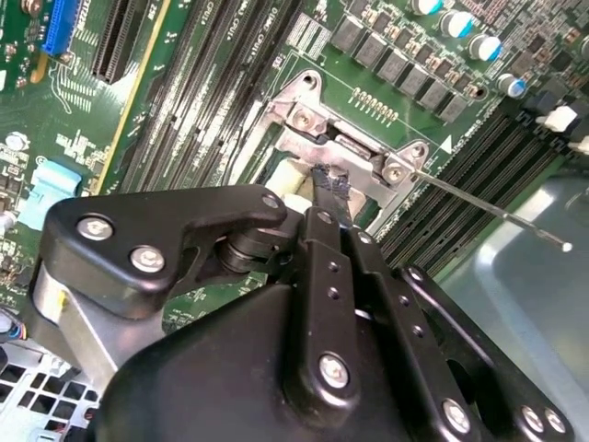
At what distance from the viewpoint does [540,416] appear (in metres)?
0.08

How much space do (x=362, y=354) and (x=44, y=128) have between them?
0.15 meters

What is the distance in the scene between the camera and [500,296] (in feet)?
0.55

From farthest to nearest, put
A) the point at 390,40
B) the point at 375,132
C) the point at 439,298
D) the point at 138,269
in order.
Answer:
the point at 375,132 → the point at 390,40 → the point at 439,298 → the point at 138,269

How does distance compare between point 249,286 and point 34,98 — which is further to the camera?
point 249,286

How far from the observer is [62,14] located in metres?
0.12

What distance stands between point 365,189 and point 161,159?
88 mm

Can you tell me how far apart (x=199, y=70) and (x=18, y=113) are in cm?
7.7

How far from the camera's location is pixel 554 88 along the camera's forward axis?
0.14 m

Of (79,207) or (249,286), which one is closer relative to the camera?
(79,207)

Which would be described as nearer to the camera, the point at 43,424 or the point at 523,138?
the point at 523,138

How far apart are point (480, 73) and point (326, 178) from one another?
7.3cm

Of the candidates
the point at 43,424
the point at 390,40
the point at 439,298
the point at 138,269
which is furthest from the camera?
the point at 43,424

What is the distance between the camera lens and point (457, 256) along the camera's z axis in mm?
189

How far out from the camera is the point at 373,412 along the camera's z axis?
0.07 meters

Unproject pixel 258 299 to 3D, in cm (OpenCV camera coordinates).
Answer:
(-0.8, 1.8, 8.0)

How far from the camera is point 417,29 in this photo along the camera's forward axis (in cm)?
13.2

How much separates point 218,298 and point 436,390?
15.2 cm

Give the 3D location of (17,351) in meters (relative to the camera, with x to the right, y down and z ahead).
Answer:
(-0.186, 0.089, 0.244)

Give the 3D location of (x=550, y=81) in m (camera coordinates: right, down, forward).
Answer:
(0.099, -0.053, 0.139)

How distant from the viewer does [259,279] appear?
19.6cm

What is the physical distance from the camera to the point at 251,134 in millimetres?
151

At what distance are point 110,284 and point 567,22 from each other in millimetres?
172
